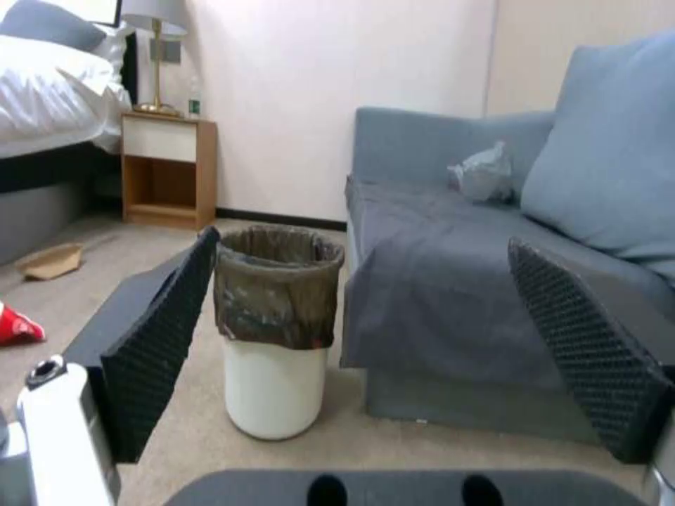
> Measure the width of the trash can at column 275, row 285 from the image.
20.7 cm
